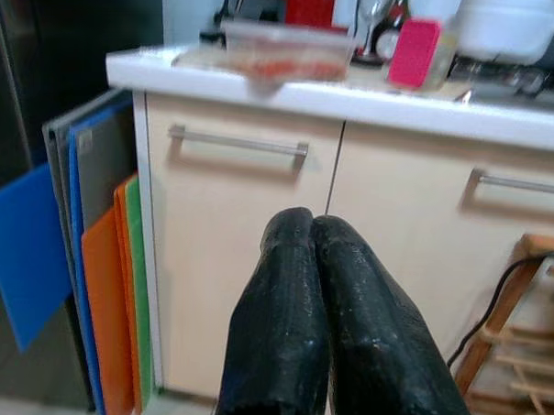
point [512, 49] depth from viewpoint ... 72 cm
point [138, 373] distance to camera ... 80 cm
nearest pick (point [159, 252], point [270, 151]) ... Point [270, 151]
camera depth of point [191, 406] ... 90 cm
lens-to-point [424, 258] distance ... 60 cm
